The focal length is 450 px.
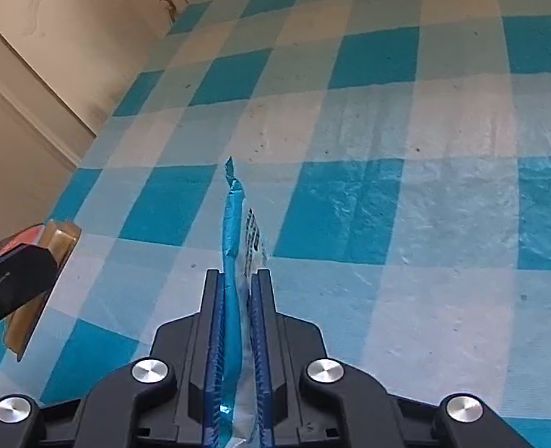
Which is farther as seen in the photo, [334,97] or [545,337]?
[334,97]

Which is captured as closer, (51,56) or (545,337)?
(545,337)

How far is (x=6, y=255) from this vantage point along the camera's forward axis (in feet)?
0.478

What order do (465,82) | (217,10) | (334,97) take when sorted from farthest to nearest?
1. (217,10)
2. (334,97)
3. (465,82)

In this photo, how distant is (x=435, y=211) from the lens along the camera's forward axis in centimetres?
18.7

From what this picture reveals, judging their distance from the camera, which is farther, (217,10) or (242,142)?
(217,10)

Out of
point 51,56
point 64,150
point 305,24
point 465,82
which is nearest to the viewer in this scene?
point 465,82

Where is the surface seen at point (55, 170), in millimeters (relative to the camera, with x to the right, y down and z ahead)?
(-437, -98, 805)

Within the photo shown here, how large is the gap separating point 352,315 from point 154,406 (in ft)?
0.383

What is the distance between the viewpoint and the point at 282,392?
0.076 meters

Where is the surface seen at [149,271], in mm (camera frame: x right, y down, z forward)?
(-69, 27, 240)

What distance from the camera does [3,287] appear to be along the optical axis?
0.140 metres

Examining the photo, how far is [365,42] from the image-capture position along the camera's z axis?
273 millimetres

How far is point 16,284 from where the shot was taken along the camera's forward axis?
0.145 metres

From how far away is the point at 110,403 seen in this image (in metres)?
0.069

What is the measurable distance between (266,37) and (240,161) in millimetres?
131

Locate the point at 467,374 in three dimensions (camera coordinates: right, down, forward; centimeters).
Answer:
(7.0, 5.6, 14.5)

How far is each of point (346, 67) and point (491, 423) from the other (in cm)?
24.2

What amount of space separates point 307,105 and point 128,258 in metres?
0.142

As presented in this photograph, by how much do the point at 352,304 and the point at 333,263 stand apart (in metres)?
0.023

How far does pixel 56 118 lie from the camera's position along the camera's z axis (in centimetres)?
79.3

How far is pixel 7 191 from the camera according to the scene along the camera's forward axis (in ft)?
2.347

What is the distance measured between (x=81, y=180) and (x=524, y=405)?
0.326m
